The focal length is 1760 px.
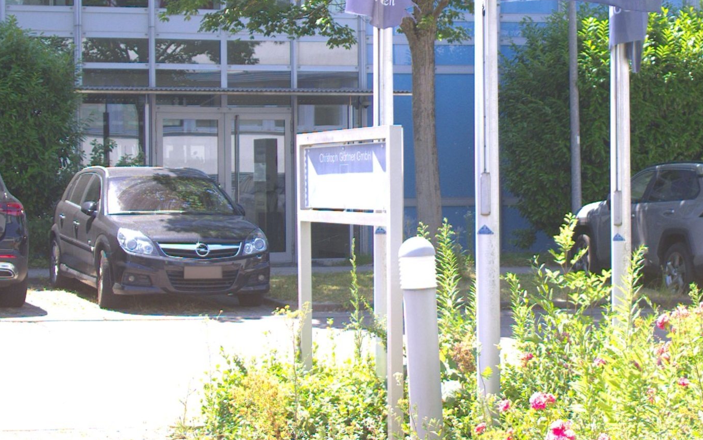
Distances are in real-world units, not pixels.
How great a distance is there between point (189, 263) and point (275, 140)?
16.2 meters

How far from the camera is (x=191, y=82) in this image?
33.3m

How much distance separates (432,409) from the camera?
25.9ft

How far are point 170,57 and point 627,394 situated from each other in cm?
2256

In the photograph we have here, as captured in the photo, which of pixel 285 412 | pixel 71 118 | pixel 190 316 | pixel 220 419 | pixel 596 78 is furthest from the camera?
pixel 596 78

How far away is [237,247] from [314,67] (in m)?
11.7

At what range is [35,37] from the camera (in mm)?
23938

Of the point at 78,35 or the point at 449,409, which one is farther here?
the point at 78,35

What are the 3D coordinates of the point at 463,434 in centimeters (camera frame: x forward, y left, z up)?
(859, -54, -103)

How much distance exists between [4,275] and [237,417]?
26.5ft

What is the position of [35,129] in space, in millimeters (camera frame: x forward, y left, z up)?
(23631, 4247, 1212)

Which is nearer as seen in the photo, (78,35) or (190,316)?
(190,316)

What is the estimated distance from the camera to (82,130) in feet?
80.1

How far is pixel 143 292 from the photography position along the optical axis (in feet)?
58.9

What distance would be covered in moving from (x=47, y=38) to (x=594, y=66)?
26.5ft

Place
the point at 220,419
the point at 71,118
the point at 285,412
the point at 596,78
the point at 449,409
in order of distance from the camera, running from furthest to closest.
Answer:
1. the point at 596,78
2. the point at 71,118
3. the point at 220,419
4. the point at 285,412
5. the point at 449,409

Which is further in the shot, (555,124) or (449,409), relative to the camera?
(555,124)

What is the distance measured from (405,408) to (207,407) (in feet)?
11.9

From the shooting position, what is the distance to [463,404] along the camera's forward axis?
862 centimetres

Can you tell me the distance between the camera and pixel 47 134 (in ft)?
78.3

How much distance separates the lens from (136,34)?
28365 millimetres

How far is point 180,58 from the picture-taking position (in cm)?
3080

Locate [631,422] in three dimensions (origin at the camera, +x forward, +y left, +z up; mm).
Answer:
(6021, -951, -684)
